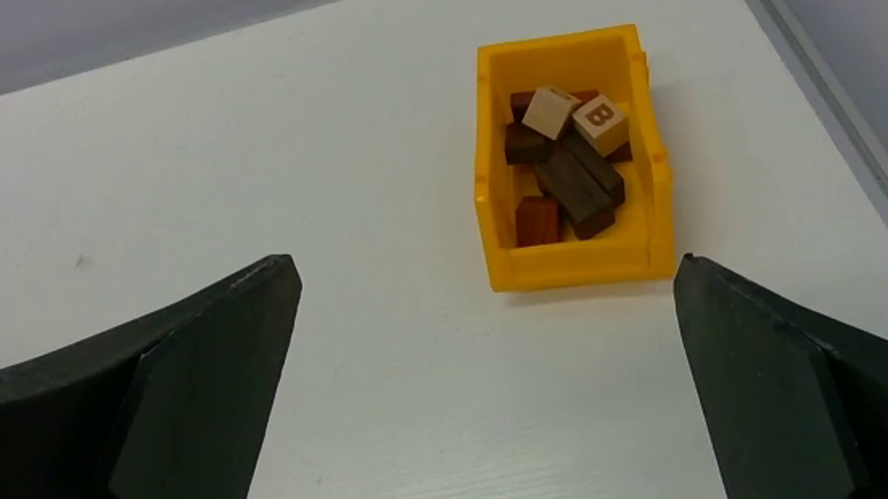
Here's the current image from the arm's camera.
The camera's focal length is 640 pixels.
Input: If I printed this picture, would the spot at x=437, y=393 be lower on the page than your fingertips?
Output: yes
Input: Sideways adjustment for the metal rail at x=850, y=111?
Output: right by 11.0 inches
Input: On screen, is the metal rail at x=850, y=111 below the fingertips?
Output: no
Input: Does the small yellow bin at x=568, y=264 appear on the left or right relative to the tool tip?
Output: right
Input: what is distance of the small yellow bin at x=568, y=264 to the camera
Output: 16.0 inches
